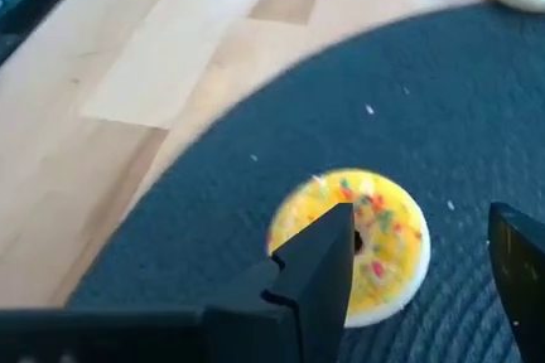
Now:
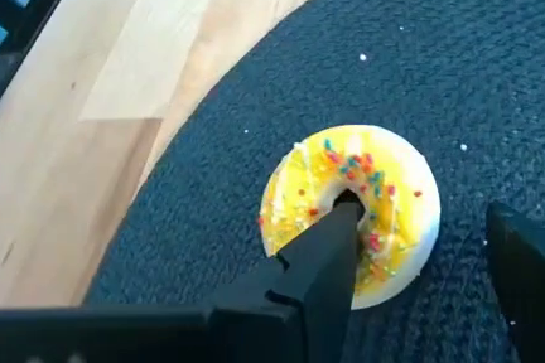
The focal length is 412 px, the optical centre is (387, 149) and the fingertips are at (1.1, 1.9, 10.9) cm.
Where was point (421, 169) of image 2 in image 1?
[419, 217]
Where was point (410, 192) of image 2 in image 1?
[413, 233]
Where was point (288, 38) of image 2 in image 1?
[302, 79]
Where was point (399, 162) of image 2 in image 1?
[406, 207]
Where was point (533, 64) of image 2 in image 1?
[514, 144]
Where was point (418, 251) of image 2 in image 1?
[409, 286]
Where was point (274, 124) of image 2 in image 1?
[281, 155]
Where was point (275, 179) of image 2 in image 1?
[291, 203]
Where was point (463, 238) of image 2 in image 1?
[443, 284]
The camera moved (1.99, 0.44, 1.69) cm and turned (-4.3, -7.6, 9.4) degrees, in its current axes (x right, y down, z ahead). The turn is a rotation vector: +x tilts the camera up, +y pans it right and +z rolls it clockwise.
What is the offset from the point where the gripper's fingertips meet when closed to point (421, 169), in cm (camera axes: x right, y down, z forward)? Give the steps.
Match in image 1: (419, 217)
Lens distortion: small
Corrected for the turn = (419, 217) rotated by (4.3, 7.6, -9.4) degrees = (482, 176)
Shift in x = 482 - 421 = 61 px
Pixels from centre = 482 - 387 = 95 px
Depth = (focal length * move right - pixels from centre * move ahead) / shift = (412 * 1.99 - 95 * 1.69) / 61 = (819.88 - 160.55) / 61 = 659.33 / 61 = 10.8 cm
Right of the camera = (x - centre x) * depth / focal length = (421 - 387) * 10.8 / 412 = 0.9 cm
Down from the camera = (y - centre y) * depth / focal length = (169 - 149) * 10.8 / 412 = 0.5 cm
From the fingertips = (right, down, depth) - fingertips = (0.9, 0.5, 10.8) - (1.1, 1.9, 10.9) = (-0.2, -1.4, -0.1) cm
If I closed now, would that point be between the fingertips? maybe
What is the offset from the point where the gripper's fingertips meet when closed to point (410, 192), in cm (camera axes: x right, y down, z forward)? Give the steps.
Match in image 1: (413, 233)
Lens distortion: small
Corrected for the turn = (413, 233) rotated by (4.3, 7.6, -9.4) degrees = (479, 193)
Shift in x = 479 - 410 = 69 px
Pixels from centre = 479 - 387 = 92 px
Depth = (focal length * move right - pixels from centre * move ahead) / shift = (412 * 1.99 - 92 * 1.69) / 69 = (819.88 - 155.48) / 69 = 664.4 / 69 = 9.6 cm
Right of the camera = (x - centre x) * depth / focal length = (410 - 387) * 9.6 / 412 = 0.5 cm
Down from the camera = (y - centre y) * depth / focal length = (192 - 149) * 9.6 / 412 = 1.0 cm
From the fingertips = (right, down, depth) - fingertips = (0.5, 1.0, 9.6) - (1.1, 1.9, 10.9) = (-0.6, -0.9, -1.3) cm
If I closed now, would that point be between the fingertips? maybe
